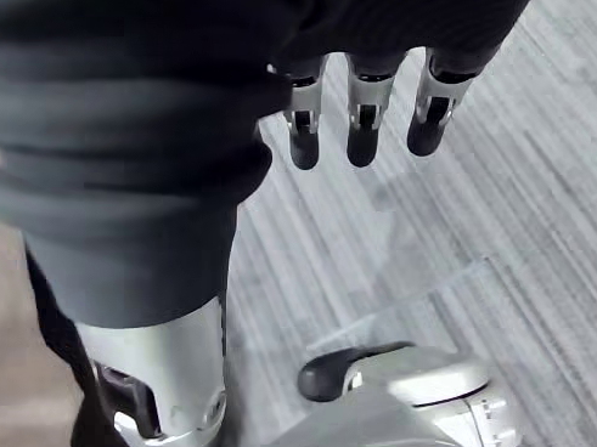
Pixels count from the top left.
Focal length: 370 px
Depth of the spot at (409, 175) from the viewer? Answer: Roughly 62.5 cm
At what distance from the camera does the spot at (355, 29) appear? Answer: Roughly 6.5 cm
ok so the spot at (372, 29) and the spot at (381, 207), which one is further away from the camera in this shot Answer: The spot at (381, 207)
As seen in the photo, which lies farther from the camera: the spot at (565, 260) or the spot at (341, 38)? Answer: The spot at (565, 260)
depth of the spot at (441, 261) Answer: Roughly 56.8 cm
